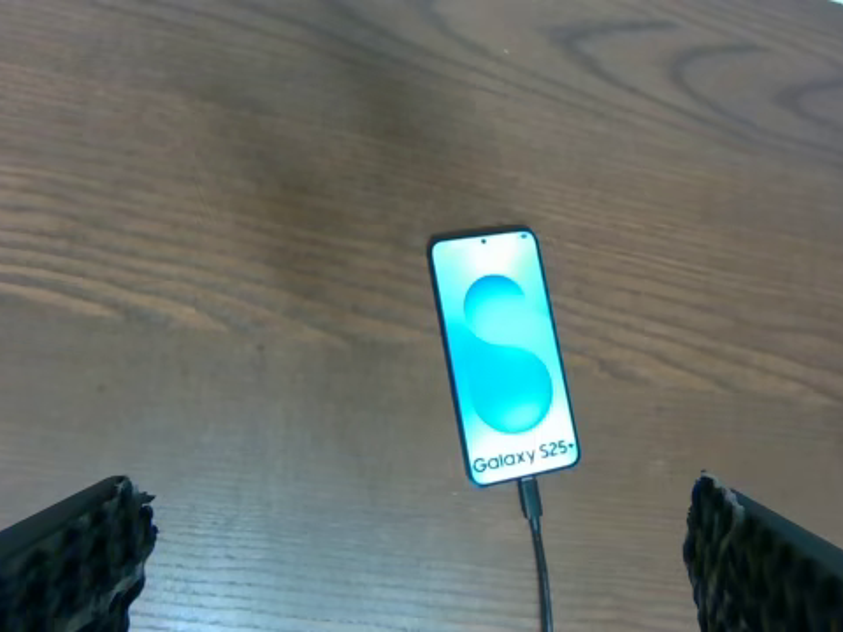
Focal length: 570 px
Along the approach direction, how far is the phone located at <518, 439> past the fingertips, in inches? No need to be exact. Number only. 9
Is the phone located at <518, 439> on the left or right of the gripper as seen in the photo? right
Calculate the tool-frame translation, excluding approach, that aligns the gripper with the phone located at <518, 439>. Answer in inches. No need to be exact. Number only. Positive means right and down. [2, 6]
